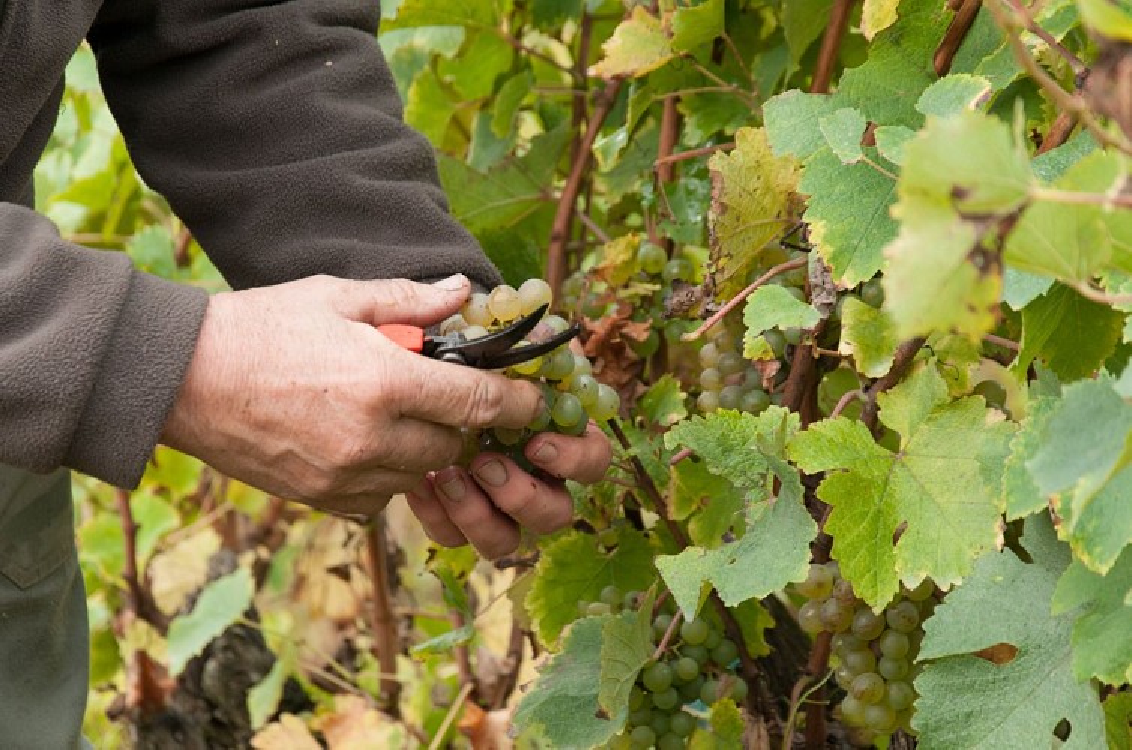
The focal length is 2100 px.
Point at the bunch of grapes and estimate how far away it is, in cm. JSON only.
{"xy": [868, 648], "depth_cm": 102.9}
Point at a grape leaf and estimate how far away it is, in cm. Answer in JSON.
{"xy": [910, 486], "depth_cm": 93.7}
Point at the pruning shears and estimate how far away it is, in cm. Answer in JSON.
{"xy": [481, 347], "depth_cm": 99.1}
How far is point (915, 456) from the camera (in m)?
0.946
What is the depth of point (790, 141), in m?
0.977
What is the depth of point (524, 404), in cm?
100.9
